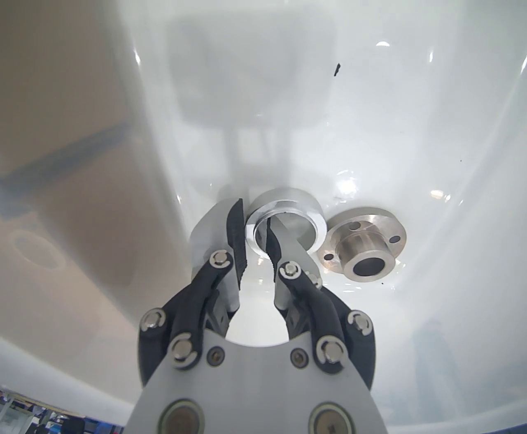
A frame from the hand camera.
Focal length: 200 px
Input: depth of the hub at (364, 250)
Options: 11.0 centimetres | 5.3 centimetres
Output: 11.0 centimetres
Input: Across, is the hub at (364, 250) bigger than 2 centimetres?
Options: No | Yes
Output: Yes
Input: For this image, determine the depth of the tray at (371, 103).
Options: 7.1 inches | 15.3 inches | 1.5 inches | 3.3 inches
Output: 3.3 inches
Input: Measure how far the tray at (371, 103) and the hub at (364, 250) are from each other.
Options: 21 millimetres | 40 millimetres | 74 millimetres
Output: 74 millimetres
